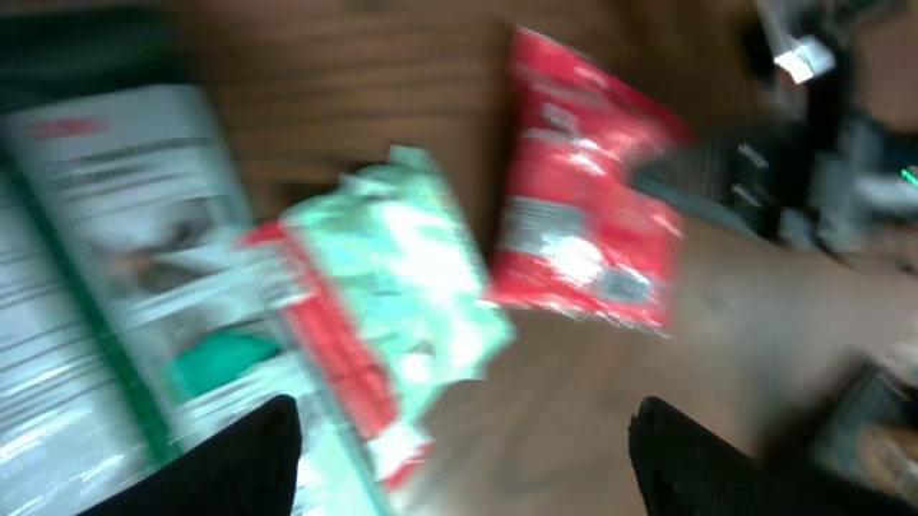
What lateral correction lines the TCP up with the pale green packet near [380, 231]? 42 millimeters left
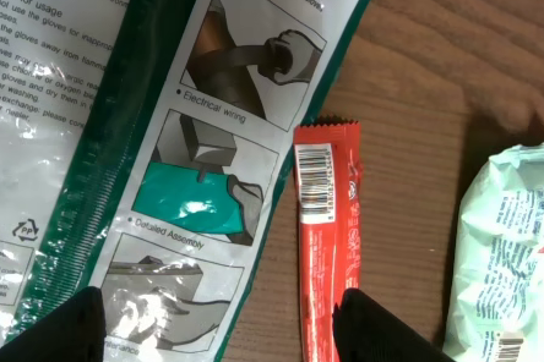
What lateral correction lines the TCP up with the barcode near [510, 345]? 137 millimeters right
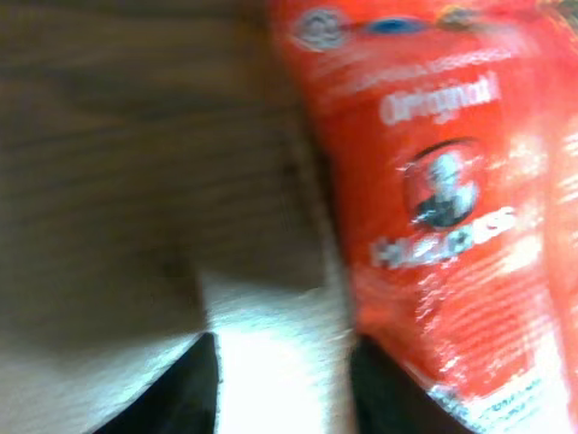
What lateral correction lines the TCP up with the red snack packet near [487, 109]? 44 millimeters right
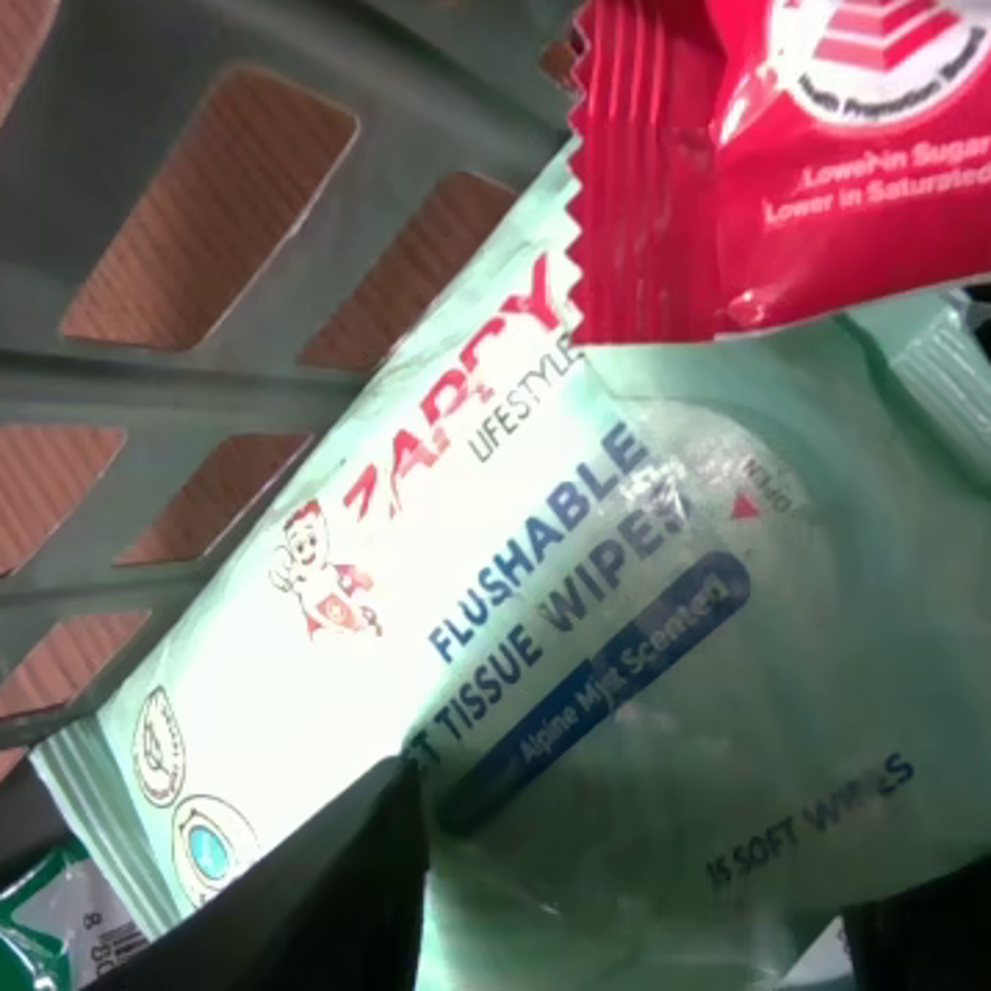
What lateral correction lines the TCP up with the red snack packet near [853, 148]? 15 millimeters right
